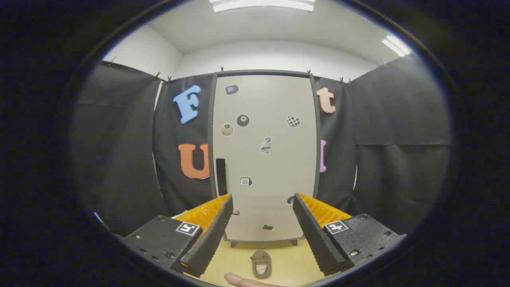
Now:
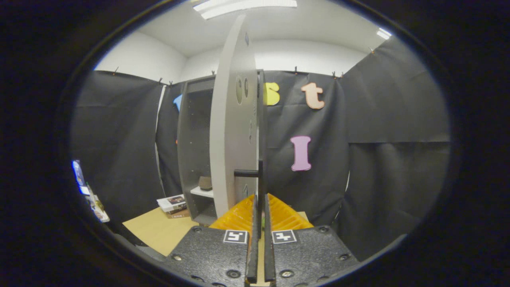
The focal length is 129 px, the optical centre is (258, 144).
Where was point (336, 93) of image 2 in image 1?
[344, 99]
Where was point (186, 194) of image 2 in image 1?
hidden
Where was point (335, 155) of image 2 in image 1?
[344, 155]
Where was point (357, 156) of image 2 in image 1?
[364, 156]
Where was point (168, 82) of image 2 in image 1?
[166, 78]
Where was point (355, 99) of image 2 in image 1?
[363, 106]
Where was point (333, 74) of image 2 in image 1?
[341, 79]
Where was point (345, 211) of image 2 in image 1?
[353, 205]
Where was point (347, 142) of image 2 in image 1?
[355, 144]
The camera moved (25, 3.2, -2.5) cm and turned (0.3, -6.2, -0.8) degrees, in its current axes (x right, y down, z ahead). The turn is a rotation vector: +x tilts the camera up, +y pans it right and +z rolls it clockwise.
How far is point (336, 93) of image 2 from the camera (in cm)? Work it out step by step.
Match in image 1: (344, 99)
Lens distortion: too large to triangulate
Depth by eye ≈ 86.6 cm
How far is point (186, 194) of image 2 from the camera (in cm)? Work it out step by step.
Match in image 1: hidden, so can't triangulate
Depth by eye ≈ 53.0 cm
